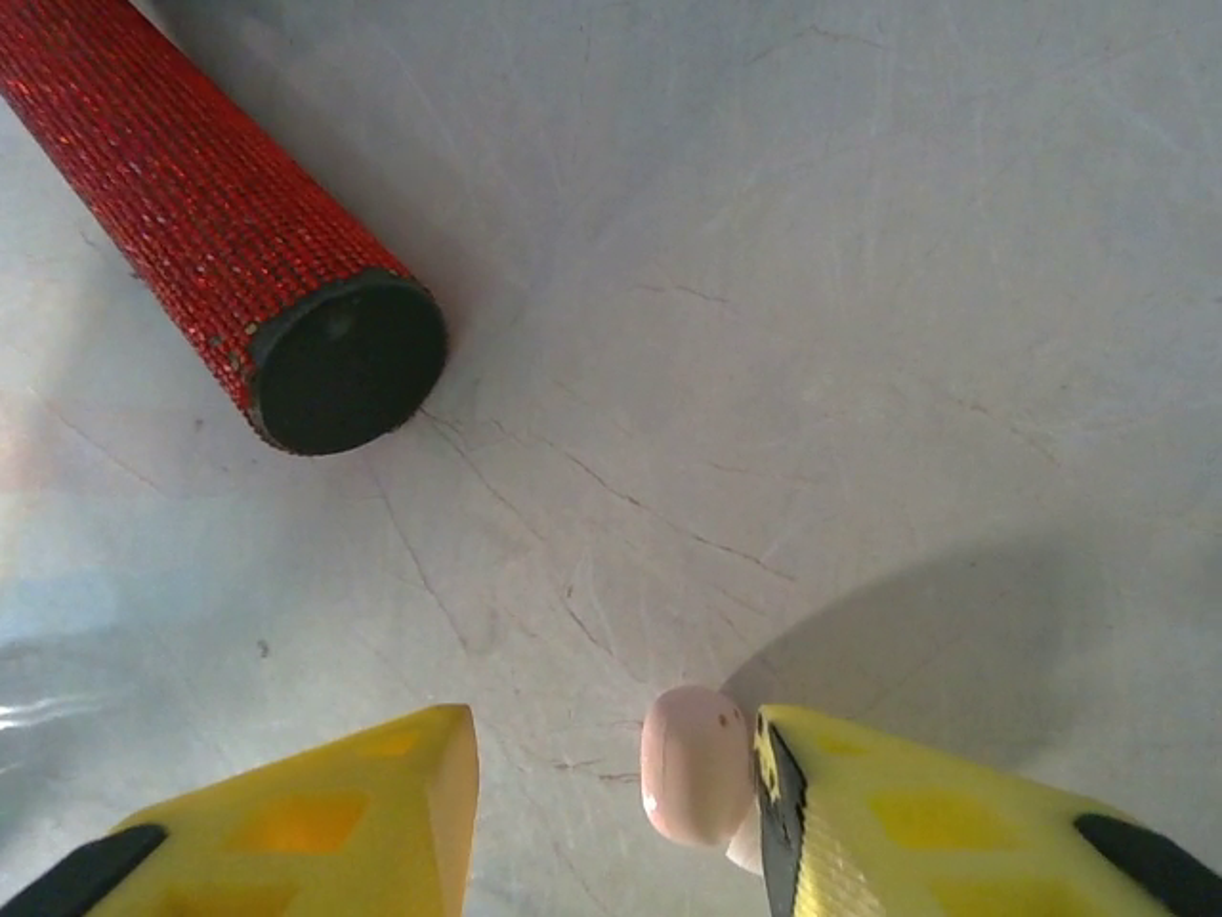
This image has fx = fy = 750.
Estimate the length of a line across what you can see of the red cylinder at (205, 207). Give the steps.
Real size ≈ 3.7 cm
Opposite edges: (140, 273), (272, 141)
Size in pixels = sqrt((272 - 140)^2 + (273 - 141)^2) = 187 px
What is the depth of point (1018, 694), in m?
0.093
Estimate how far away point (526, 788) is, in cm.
13.2
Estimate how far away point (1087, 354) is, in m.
0.091
